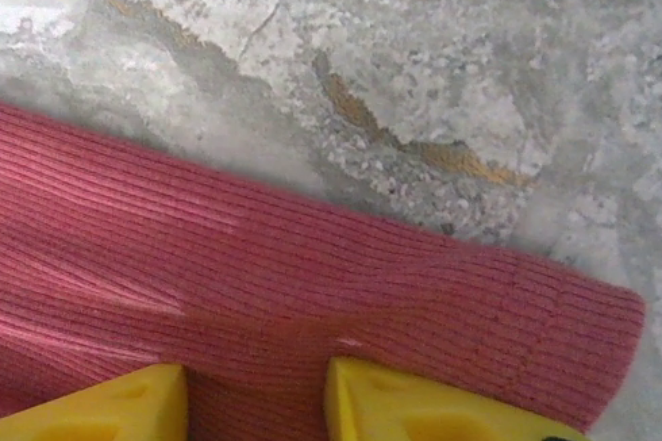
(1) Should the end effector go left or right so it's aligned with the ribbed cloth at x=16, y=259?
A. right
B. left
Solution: B.
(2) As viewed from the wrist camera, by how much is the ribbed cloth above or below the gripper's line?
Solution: up by 19 mm
